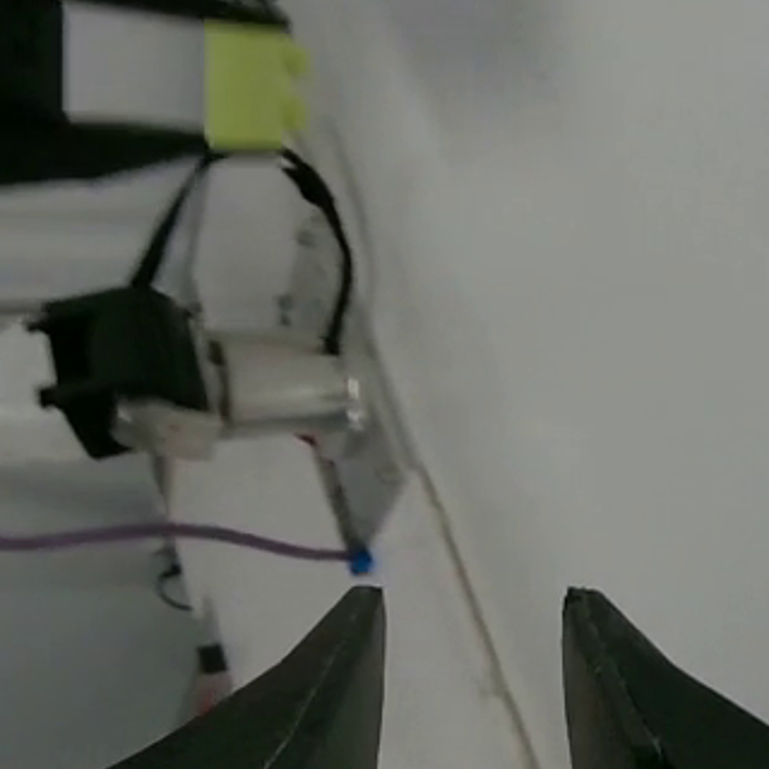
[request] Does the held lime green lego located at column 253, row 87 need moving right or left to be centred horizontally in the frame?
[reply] right
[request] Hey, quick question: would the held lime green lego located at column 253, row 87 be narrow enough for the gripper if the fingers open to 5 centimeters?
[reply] yes
